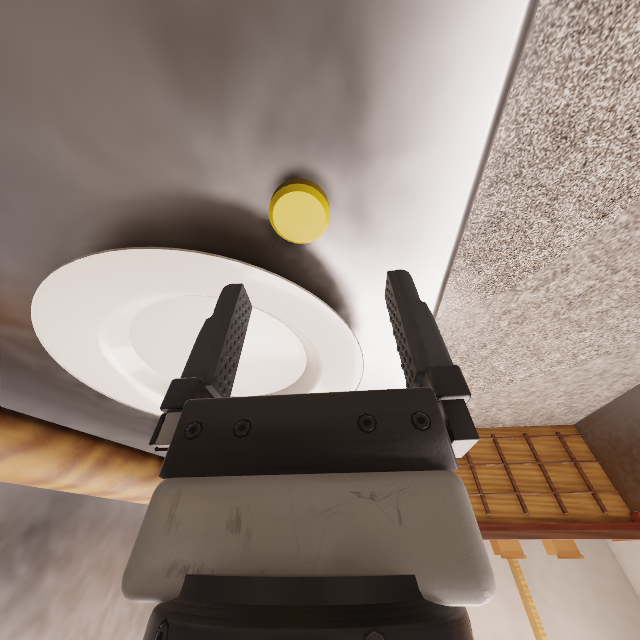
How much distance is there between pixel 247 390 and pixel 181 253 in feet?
0.679

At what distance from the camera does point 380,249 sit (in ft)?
0.582

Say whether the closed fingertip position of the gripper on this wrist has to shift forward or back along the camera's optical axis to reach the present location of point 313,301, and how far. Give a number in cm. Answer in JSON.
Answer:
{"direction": "forward", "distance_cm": 5.1}

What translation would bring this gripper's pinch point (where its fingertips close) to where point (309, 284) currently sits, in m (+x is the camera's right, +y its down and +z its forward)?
(-0.006, -0.012, 0.071)

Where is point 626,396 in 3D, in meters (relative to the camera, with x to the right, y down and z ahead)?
(2.684, 0.670, 2.268)

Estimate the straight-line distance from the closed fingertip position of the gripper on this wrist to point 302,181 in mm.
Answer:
62

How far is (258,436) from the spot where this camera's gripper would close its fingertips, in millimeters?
80

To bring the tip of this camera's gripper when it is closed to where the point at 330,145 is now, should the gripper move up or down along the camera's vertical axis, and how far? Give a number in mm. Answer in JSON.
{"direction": "up", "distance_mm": 74}

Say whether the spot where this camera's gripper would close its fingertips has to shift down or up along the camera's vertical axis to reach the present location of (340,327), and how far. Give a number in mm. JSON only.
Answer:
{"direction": "down", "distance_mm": 21}

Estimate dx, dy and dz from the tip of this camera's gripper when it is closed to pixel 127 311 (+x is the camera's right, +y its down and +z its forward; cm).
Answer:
(-15.0, 0.8, 7.5)

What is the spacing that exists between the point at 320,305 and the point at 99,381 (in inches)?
9.84

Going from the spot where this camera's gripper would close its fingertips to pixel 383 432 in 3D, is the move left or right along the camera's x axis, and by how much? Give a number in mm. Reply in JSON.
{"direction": "right", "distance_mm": 17}

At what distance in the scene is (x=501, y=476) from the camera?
2.576 meters

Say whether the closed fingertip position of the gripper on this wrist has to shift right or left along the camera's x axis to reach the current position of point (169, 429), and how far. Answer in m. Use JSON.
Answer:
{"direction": "left", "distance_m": 0.042}

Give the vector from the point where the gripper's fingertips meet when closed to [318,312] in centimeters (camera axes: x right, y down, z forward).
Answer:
(0.1, 1.0, 6.0)

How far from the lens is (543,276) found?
4.409 ft

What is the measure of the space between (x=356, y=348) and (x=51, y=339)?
9.88 inches

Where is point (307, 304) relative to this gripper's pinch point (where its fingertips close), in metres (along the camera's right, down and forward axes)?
(-0.007, 0.004, 0.054)

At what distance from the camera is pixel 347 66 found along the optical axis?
0.366 ft

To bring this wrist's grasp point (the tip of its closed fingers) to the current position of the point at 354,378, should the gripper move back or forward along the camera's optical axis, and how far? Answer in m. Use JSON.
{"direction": "forward", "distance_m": 0.128}
